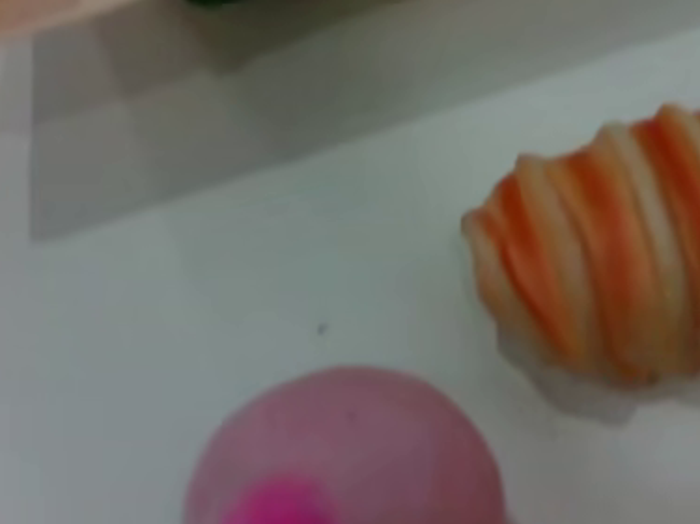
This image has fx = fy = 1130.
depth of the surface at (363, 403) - 21.0 cm
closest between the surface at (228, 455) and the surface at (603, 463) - the surface at (228, 455)
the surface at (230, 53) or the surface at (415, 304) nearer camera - the surface at (415, 304)
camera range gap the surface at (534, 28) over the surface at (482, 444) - 10.8 cm
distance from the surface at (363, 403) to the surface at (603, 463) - 6.6 cm
